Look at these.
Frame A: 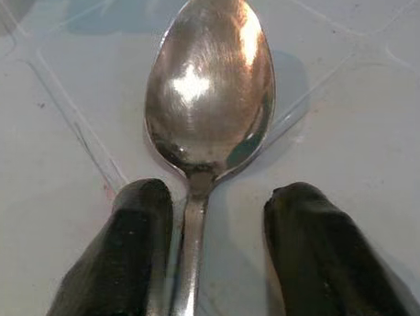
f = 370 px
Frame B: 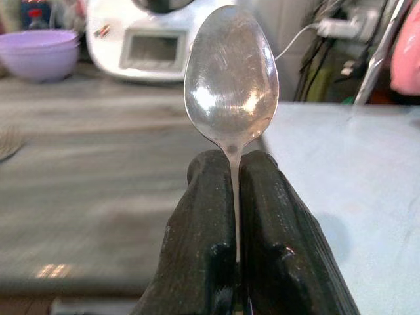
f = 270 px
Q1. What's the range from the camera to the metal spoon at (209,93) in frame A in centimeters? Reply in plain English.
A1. 11.8cm.

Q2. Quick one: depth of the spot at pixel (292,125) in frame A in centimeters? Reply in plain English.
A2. It's 12.9cm away.

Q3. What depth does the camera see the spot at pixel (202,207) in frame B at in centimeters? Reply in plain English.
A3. Approximately 6.4cm.

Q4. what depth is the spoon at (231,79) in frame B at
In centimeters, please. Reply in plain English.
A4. That's 11.5cm.

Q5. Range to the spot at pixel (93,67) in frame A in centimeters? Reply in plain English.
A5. 14.9cm from the camera.

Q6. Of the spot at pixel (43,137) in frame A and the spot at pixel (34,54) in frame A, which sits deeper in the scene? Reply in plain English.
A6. the spot at pixel (34,54) in frame A

